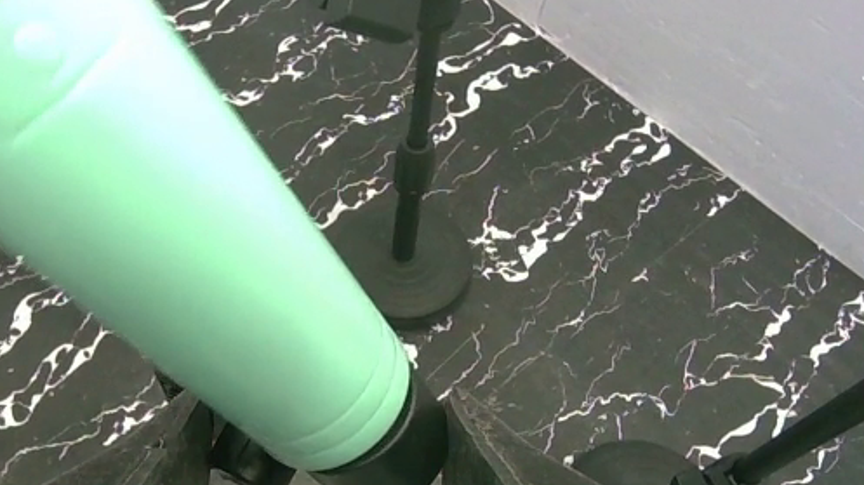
Prompt: If this photo were flipped left to right, which half would the part of the round-based stand at (637, 470) appear in, left or right?
Response: Left

Prompt: Were the round-based stand at (637, 470) exchanged with an item placed at the very middle of the picture, in which direction, left or right, would the round-based stand at (637, 470) be carried?
Response: Left

